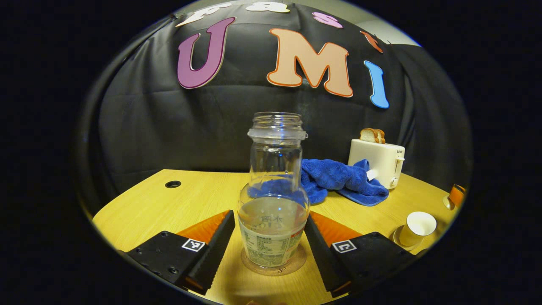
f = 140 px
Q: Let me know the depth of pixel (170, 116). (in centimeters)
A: ~36.0 centimeters
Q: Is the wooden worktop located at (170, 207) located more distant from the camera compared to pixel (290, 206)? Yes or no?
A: yes
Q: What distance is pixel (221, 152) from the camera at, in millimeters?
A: ~418 millimeters
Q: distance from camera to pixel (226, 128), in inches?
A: ~15.8 inches
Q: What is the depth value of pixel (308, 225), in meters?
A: ~0.115 meters
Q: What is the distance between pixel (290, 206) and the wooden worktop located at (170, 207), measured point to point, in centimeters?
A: ~25.5 centimeters
